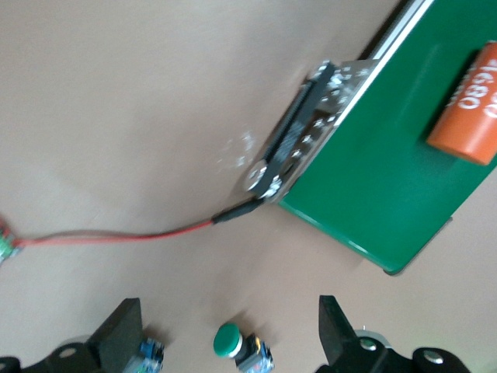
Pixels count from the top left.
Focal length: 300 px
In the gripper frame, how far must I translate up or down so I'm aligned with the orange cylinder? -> up: 3.9 inches
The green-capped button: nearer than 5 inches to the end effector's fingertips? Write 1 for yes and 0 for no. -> 0
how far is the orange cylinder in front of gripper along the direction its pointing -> 2.6 inches
